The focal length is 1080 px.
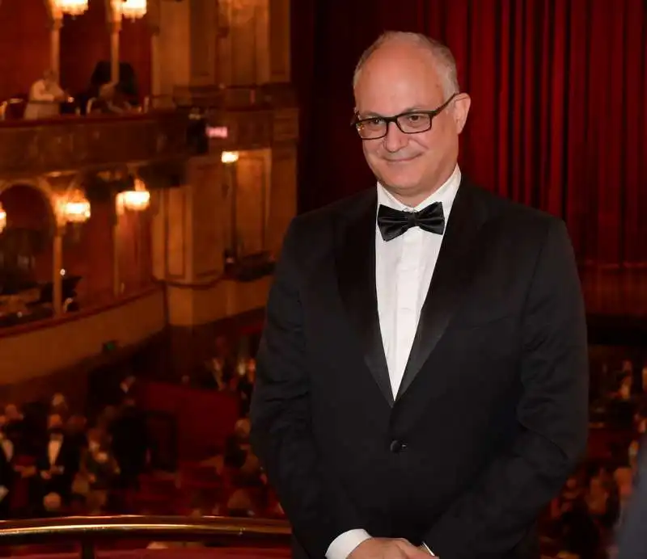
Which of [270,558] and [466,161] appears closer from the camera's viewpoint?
[270,558]

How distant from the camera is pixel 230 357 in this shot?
1060cm

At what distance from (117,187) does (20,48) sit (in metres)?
1.95

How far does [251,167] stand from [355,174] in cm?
134

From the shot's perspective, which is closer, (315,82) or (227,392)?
(227,392)

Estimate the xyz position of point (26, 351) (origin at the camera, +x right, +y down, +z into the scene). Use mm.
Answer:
(-2671, 651, 9719)

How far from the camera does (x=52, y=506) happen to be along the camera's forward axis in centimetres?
647

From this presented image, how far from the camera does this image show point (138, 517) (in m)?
2.20

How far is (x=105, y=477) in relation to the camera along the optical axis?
717 centimetres

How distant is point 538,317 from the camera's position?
1.77m

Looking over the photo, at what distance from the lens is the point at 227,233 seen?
12.5m

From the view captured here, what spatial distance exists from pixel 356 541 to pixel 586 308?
31.4ft

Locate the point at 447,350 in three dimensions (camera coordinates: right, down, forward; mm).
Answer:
(205, 118, 1789)

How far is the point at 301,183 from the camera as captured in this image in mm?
13086

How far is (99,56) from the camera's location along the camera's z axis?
11930 millimetres

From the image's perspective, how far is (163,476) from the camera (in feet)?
24.1

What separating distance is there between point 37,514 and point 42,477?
0.38 m

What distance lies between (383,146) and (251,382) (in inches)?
300

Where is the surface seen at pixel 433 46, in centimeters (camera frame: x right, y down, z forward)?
(18, -38, 178)

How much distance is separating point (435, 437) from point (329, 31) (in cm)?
1175

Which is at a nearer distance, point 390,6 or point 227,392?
point 227,392

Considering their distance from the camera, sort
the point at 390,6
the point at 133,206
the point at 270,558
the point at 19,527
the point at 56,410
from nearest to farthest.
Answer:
the point at 19,527, the point at 270,558, the point at 56,410, the point at 133,206, the point at 390,6

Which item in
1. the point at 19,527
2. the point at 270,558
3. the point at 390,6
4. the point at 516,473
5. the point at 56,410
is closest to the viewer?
the point at 516,473
